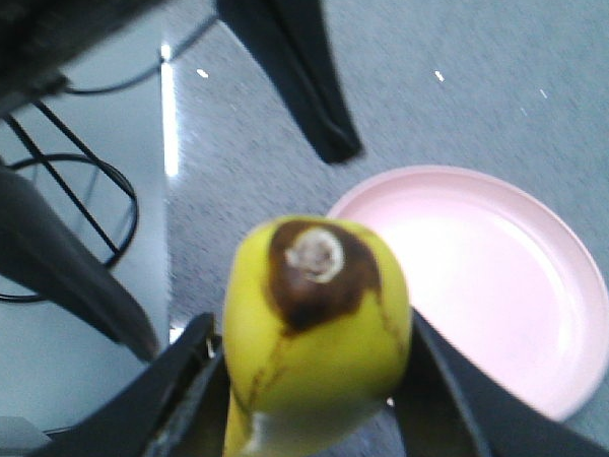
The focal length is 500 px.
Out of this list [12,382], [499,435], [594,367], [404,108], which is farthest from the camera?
[12,382]

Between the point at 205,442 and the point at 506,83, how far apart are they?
507 millimetres

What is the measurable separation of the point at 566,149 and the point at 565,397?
23.7 centimetres

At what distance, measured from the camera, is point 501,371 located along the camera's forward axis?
32.7cm

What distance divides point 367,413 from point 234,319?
0.106ft

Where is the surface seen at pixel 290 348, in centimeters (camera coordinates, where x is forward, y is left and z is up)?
(8.4, 0.2, -2.0)

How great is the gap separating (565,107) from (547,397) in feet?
0.972

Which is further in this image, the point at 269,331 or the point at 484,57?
the point at 484,57

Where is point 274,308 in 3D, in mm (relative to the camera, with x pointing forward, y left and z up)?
(85, 5, -13)

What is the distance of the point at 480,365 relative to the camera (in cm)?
32.9

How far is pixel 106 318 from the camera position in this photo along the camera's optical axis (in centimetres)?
14.9

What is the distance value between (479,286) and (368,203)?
0.321ft

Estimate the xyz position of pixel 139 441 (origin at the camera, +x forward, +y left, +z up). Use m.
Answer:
(0.067, 0.022, -0.028)

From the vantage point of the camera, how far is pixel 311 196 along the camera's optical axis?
39.8 centimetres

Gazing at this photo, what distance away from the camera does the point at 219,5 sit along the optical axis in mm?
156

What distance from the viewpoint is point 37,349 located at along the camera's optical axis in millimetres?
1190

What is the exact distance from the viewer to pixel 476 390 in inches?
3.12

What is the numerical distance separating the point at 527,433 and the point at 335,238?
41 mm

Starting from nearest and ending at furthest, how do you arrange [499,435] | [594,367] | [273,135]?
[499,435], [594,367], [273,135]

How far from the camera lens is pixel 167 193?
389mm

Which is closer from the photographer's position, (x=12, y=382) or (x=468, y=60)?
(x=468, y=60)

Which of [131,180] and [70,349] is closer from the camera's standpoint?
[70,349]

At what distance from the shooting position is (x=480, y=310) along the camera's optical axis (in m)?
0.351
